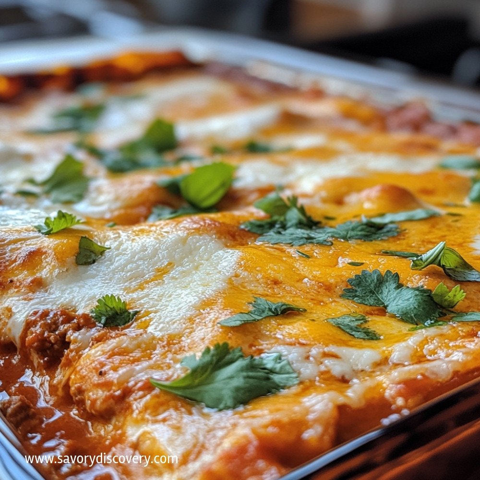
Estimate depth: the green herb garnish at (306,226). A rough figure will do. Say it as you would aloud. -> Sixteen inches.
